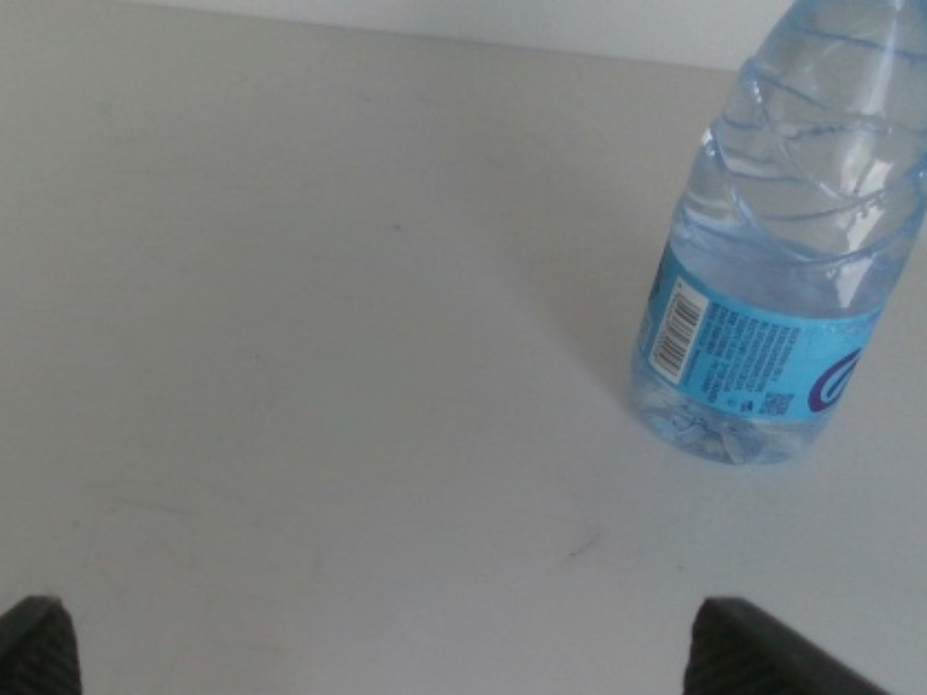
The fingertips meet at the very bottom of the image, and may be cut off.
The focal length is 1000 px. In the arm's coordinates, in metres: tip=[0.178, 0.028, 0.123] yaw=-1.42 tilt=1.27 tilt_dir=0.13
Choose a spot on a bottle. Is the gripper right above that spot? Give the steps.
Bottle: at (799, 218)
Going straight down, the gripper lands: below the picture
Offset right in the picture ≈ 0.116 m
Offset up in the picture ≈ 0.166 m
Picture right, in the arm's axes = (cos(yaw), sin(yaw)) = (cos(-1.42), sin(-1.42)) = (0.150, -0.989)
Picture up, in the arm's axes = (-sin(yaw), cos(yaw)) = (0.989, 0.150)
Move = offset right × picture right + offset up × picture up = 0.116 × (0.150, -0.989) + 0.166 × (0.989, 0.150) = (0.182, -0.090) m
New position = tip + move = (0.178, 0.028) + (0.182, -0.090) = (0.360, -0.062) m
Length of the move = √(0.182² + (-0.090)²) = 0.203 m
Lined up (within 0.02 m)? 0.203 ≥ 0.02, so no
